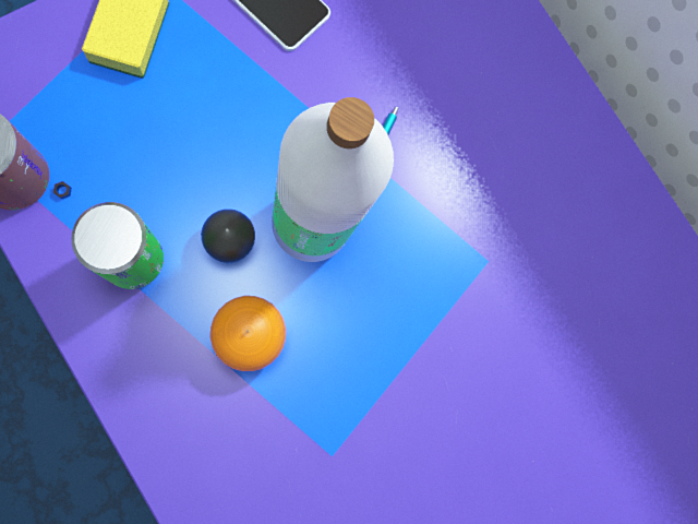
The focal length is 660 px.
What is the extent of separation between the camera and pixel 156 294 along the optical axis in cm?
69.5

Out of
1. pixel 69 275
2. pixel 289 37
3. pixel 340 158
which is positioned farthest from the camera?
pixel 289 37

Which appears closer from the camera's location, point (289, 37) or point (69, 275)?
point (69, 275)

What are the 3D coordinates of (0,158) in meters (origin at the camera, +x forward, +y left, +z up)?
(0.587, 0.317, 0.094)

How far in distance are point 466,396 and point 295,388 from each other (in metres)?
0.19

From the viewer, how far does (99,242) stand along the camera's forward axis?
57.6cm

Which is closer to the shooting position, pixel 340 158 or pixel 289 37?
pixel 340 158

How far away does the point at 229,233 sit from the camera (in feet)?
2.16

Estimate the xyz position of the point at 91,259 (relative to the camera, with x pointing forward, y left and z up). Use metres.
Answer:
(0.573, 0.228, 0.002)

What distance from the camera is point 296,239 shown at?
24.80 inches

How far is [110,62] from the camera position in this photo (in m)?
0.71

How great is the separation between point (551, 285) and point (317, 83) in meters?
0.35

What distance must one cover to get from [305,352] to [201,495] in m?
0.18

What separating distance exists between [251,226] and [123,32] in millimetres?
256

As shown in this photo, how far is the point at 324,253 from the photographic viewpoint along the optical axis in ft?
2.23

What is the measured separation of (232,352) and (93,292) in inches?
6.93

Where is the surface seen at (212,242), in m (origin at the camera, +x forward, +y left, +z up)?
(0.663, 0.139, 0.019)

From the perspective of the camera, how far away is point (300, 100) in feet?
2.47

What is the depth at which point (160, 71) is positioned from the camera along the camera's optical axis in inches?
28.92

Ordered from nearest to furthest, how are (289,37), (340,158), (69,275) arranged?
(340,158), (69,275), (289,37)

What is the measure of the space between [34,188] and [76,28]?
199 mm

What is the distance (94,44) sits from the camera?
69.6 centimetres
